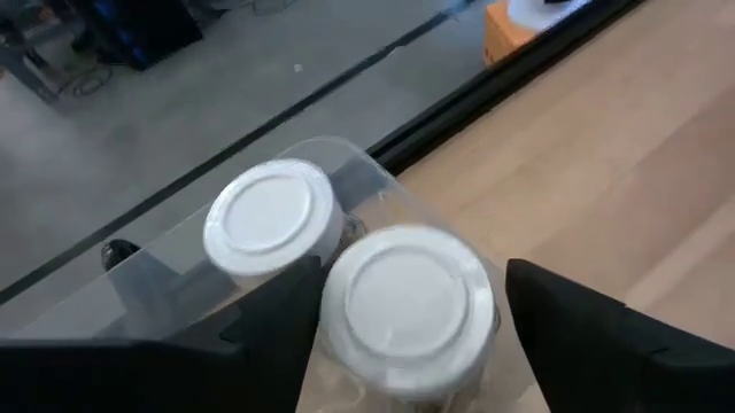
Am I right that the point at (193, 85) is closer to the camera than the point at (681, 28), or not? Answer: No
What's the depth to the point at (538, 259)? Roughly is fine. Answer: ~0.2 metres
Which one is closer to the lens, the point at (694, 32) or the point at (123, 72), in this image? Answer: The point at (694, 32)
What distance is there between the point at (123, 72) and the point at (694, 32)? Roughly is fine. Answer: ~2.8 metres
